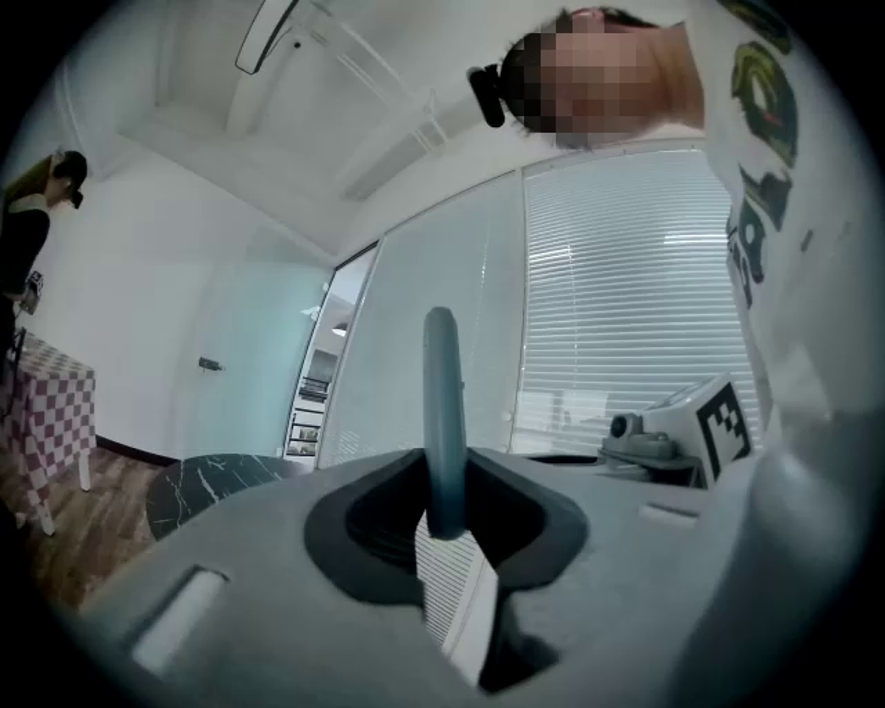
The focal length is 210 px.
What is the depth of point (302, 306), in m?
1.868
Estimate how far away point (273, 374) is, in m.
1.650
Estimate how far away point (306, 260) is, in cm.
186.3
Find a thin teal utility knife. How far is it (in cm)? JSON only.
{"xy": [440, 416], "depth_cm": 10.0}
